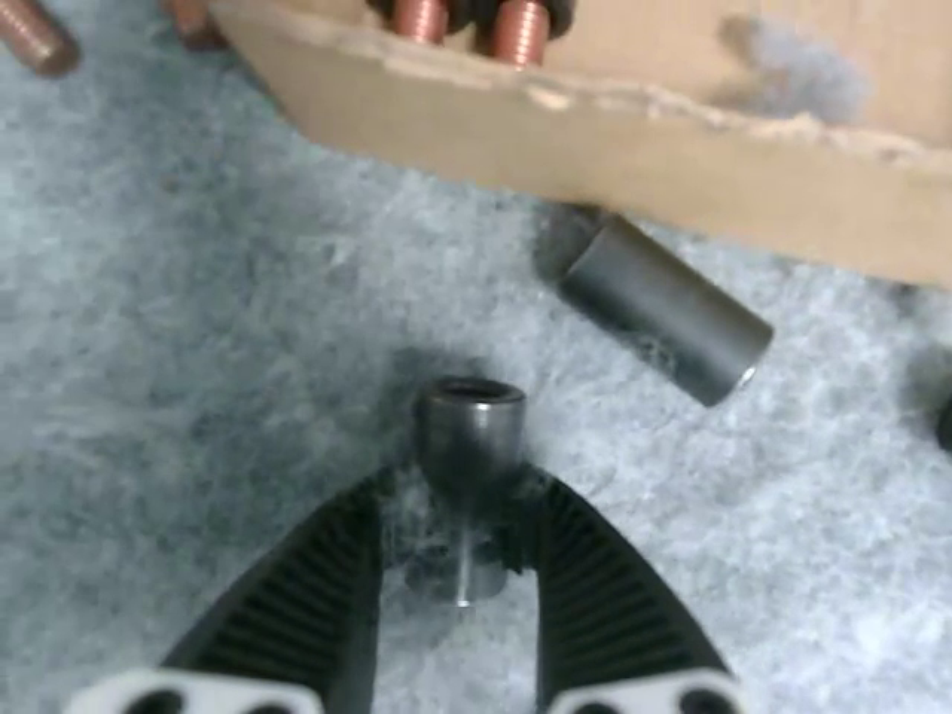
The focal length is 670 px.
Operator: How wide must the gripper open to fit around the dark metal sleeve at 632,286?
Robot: 1.7 cm.
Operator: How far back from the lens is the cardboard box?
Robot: 9.9 cm.
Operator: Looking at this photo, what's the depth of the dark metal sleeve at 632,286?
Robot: 11.1 cm.
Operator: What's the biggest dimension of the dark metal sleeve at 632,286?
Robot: 3.5 cm.
